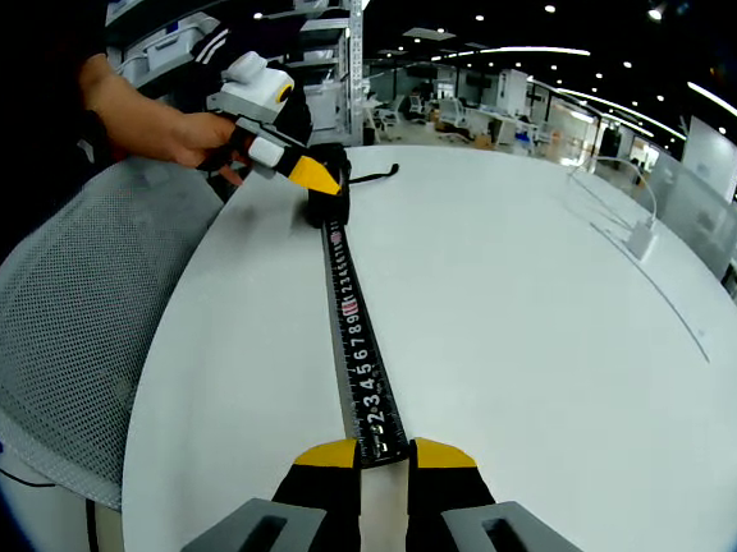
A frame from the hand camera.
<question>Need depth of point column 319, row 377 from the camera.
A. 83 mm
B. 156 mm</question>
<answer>B.</answer>
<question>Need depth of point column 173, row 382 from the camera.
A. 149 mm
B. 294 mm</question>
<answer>A.</answer>
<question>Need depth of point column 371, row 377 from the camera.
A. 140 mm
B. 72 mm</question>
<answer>A.</answer>
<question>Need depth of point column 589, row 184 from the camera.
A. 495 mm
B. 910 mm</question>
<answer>A.</answer>
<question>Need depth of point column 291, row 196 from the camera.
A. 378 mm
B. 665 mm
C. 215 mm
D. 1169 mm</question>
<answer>A.</answer>
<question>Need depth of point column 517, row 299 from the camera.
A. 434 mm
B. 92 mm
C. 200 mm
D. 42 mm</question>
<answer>C.</answer>
